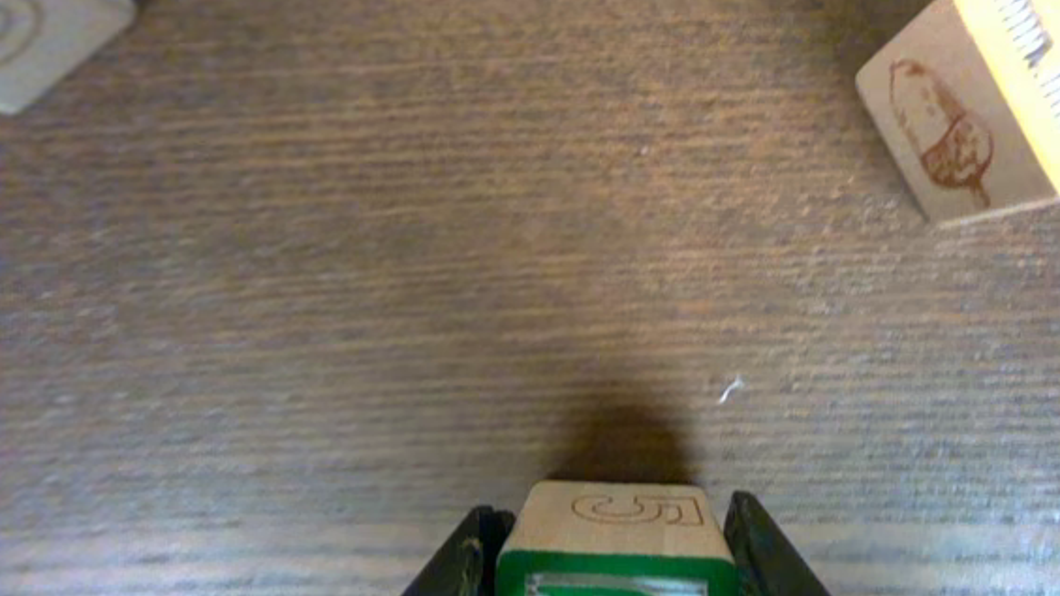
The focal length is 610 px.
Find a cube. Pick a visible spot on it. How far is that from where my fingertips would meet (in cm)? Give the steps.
Where the fingertips would meet: pixel (594, 539), depth ~ 9.5 cm
Cube: pixel (613, 572), depth ~ 7.4 cm
Ahead = object depth - fingertip depth = 7.4 - 9.5 = -2.1 cm
Right of the fingertips ~ 0.3 cm
Down from the fingertips ~ -0.4 cm
Total distance = sqrt(ahead**2 + right**2 + down**2) = sqrt((-2.1)**2 + 0.3**2 + (-0.4)**2) = 2.2 cm
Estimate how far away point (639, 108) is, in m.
0.11
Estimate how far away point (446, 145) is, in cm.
10.8
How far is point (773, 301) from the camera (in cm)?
10.6
